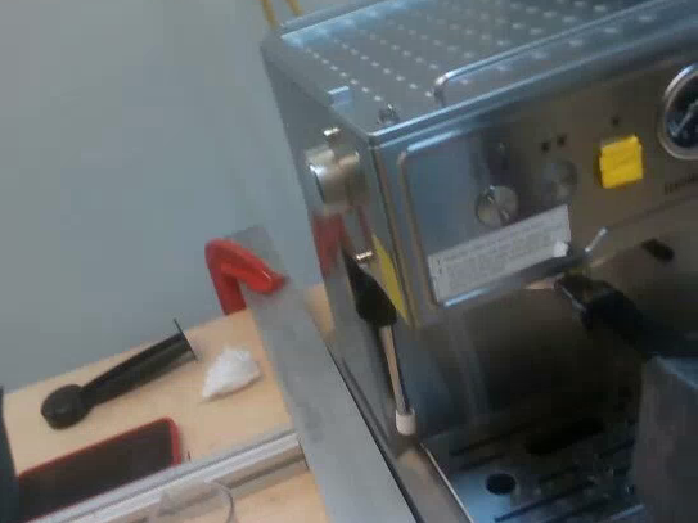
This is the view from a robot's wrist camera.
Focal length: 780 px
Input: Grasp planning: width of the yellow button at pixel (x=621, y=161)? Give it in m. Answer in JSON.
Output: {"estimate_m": 0.021}
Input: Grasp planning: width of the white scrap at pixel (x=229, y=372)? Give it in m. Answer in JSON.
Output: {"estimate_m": 0.036}
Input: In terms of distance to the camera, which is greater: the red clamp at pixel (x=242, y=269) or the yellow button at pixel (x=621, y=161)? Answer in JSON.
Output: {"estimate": "red clamp"}
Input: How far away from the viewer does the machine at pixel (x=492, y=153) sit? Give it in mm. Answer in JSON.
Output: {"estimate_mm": 334}
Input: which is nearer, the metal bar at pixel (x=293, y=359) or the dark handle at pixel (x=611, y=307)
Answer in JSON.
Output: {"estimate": "dark handle"}
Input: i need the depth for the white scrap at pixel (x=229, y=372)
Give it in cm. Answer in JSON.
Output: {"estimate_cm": 72.6}
